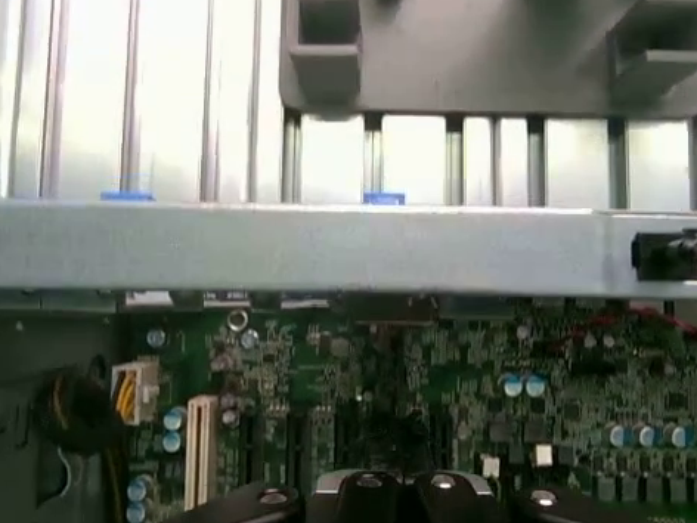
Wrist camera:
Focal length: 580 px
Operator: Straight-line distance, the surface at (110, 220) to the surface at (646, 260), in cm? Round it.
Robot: Approximately 10 centimeters.
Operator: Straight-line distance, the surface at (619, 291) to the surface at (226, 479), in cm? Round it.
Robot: Approximately 20 centimeters.
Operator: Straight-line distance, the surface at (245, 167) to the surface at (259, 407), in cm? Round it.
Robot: Approximately 11 centimeters.
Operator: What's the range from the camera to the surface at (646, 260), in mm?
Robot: Depth: 107 millimeters.
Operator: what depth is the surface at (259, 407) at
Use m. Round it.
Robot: Approximately 0.26 meters.
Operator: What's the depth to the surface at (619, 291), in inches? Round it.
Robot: Around 4 inches.
